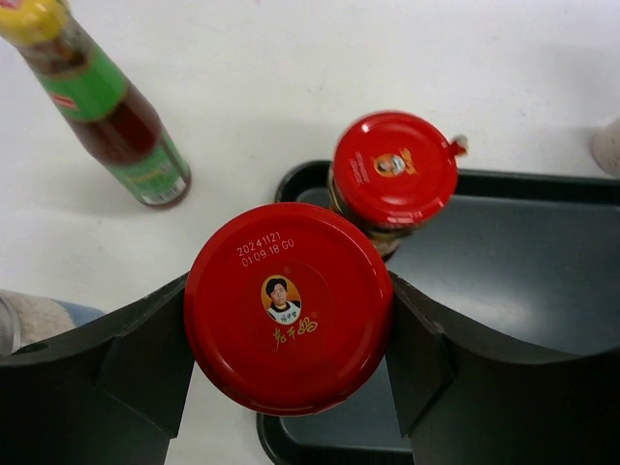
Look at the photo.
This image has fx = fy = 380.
Prompt: Which is nearest the camera out of point 172,126 and point 70,47? Answer in a sentence.
Response: Measured from the camera, the closer of point 172,126 and point 70,47 is point 70,47.

Prompt: Which is nearest the camera out of point 45,68 and point 165,389? Answer in a sentence.
Response: Measured from the camera, the closer of point 45,68 and point 165,389 is point 165,389.

Prompt: Which is nearest the camera out of point 203,201 and point 33,48? Answer in a sentence.
Response: Measured from the camera, the closer of point 203,201 and point 33,48 is point 33,48.

Prompt: What's the range from the camera to point 403,382? Measure in centimetres. A rough figure will do. Answer in a sentence.
Response: Measured from the camera, point 403,382 is 11 cm away.

